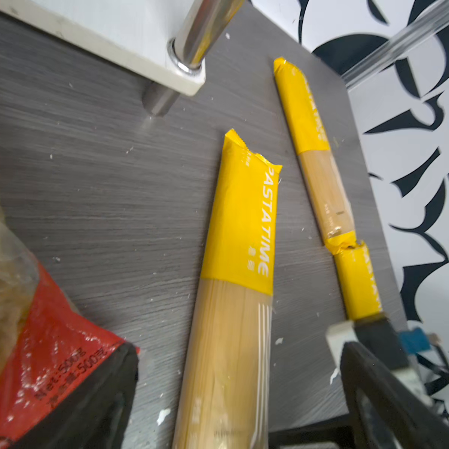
Is the long yellow packet seen at (222,420) within a radius of 23 cm around the gripper fingertips? Return a boolean.
Answer: true
